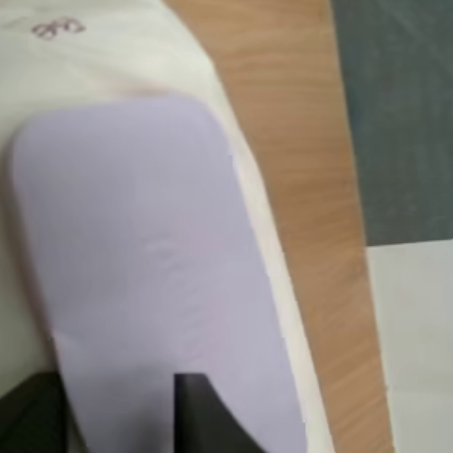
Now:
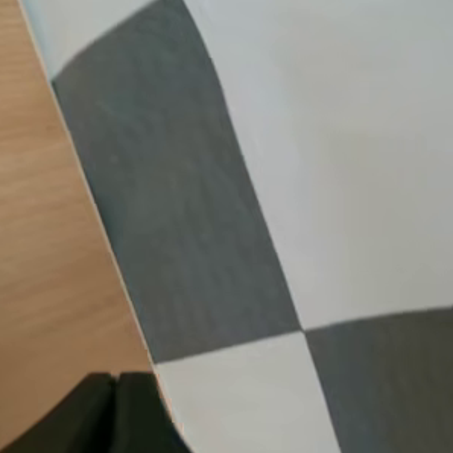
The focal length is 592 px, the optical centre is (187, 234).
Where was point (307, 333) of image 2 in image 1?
out of view
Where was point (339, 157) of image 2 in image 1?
out of view
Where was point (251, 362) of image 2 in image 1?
out of view
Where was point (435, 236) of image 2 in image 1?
out of view
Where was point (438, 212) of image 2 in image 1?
out of view
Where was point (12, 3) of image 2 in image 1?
out of view
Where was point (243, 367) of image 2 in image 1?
out of view
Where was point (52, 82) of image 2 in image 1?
out of view
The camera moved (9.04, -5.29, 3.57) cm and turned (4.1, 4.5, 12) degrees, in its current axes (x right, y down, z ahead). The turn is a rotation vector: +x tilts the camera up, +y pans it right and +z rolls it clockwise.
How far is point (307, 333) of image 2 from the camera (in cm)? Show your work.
In image 1: out of view, so can't triangulate
Depth ≈ 24.2 cm
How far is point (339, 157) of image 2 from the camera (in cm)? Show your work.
In image 1: out of view, so can't triangulate
Depth ≈ 21.5 cm
